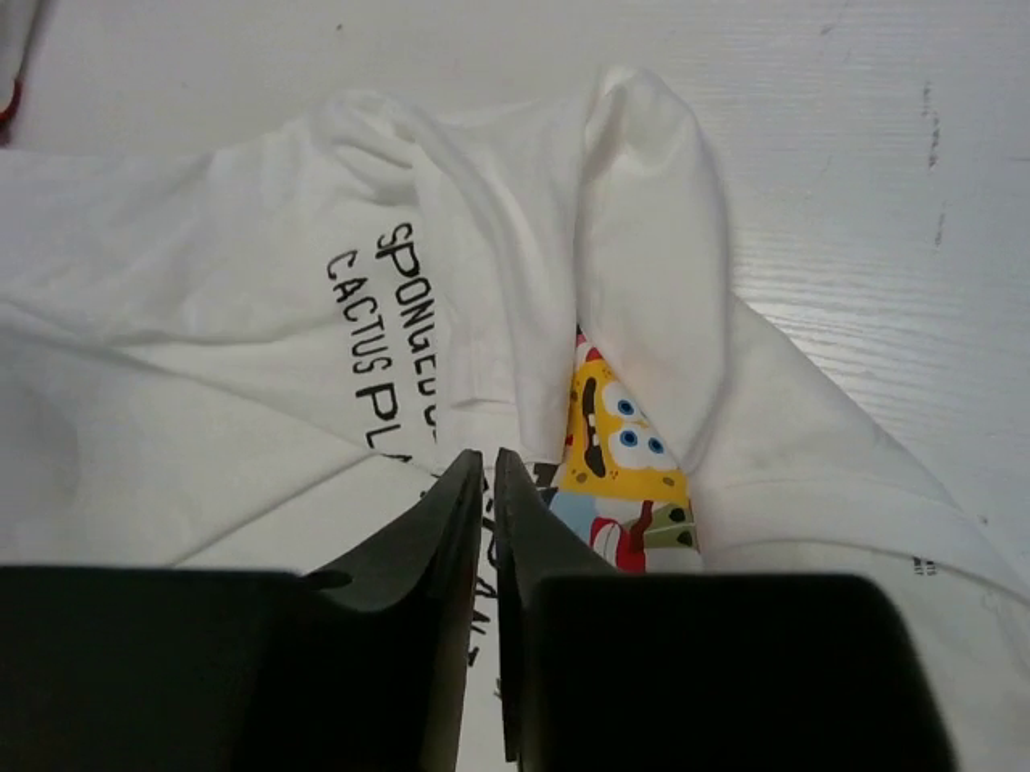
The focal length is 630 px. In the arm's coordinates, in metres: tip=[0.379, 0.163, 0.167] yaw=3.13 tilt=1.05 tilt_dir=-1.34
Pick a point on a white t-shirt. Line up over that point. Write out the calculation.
White t-shirt: at (259, 333)
Going straight down, the gripper lands at: (610, 467)
Gap right in the picture ≈ -0.217 m
Gap up in the picture ≈ 0.076 m
Picture right, in the arm's axes = (cos(yaw), sin(yaw)) = (cos(3.13), sin(3.13)) = (-1.000, 0.012)
Picture up, in the arm's axes = (-sin(yaw), cos(yaw)) = (-0.012, -1.000)
Move = gap right × picture right + gap up × picture up = -0.217 × (-1.000, 0.012) + 0.076 × (-0.012, -1.000) = (0.216, -0.079) m
New position = tip + move = (0.379, 0.163) + (0.216, -0.079) = (0.595, 0.084) m
Length of the move = √(0.216² + (-0.079)²) = 0.230 m
Lined up already (within 0.02 m)? 0.230 ≥ 0.02, so no
